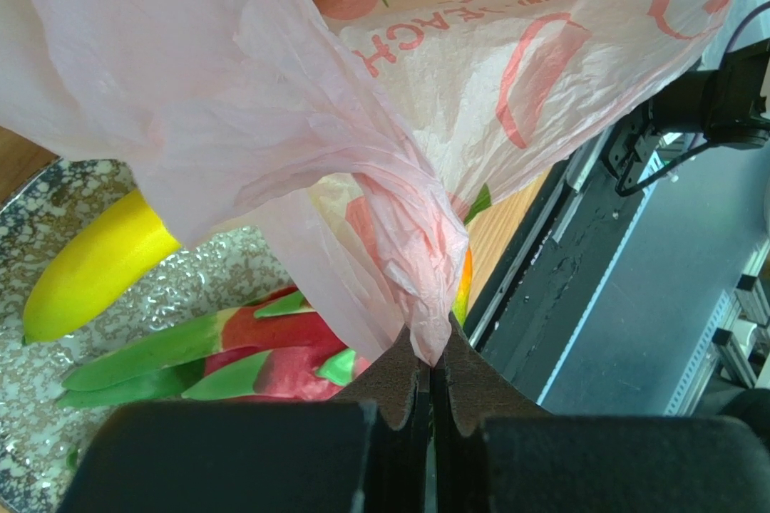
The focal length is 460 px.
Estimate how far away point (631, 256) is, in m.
0.559
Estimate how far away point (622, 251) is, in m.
0.545
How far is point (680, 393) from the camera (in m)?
0.753
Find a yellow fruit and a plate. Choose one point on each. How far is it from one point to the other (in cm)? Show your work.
Yellow fruit: pixel (123, 243), depth ≈ 20.8 cm
Plate: pixel (31, 433), depth ≈ 22.6 cm
Gap across the image ≈ 11.0 cm
Depth gap = 22.6 − 20.8 = 1.8 cm
Straight-line distance = √(gap across the image² + depth gap²) = √(11.0² + 1.8²) = 11.1 cm
